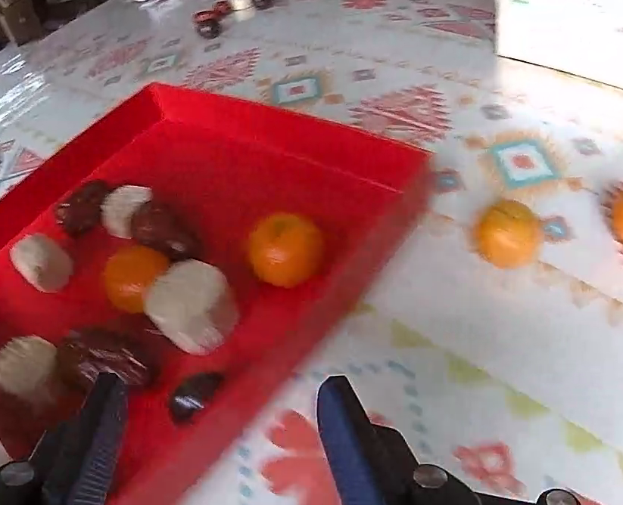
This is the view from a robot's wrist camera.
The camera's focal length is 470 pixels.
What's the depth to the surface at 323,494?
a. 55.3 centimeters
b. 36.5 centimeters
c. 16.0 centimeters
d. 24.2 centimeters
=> c
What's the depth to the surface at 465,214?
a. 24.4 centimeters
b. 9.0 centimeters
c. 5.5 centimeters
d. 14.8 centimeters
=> a
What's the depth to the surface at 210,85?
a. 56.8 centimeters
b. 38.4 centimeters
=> b
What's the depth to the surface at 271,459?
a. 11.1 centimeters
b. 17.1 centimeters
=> b
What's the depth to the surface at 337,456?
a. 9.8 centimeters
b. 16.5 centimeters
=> a
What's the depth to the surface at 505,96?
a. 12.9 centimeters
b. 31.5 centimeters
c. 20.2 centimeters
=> b
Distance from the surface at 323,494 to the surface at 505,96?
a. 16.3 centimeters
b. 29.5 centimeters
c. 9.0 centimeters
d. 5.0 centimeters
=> b
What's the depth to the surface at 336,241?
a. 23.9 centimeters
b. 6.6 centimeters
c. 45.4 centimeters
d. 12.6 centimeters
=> a
